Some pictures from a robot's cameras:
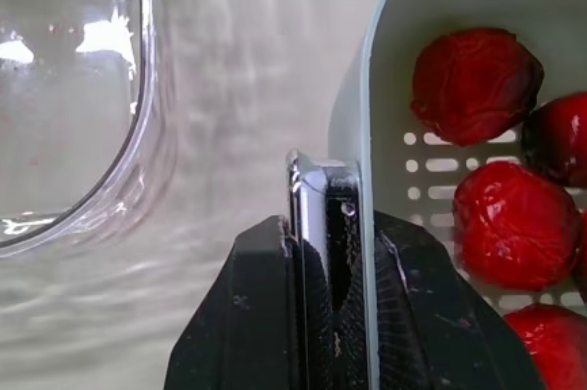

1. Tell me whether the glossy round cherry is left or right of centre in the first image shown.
Right.
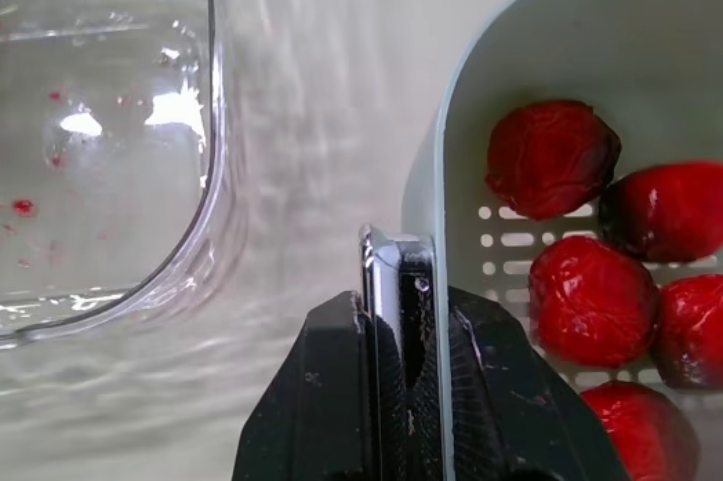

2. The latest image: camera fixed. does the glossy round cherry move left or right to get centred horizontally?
Left.
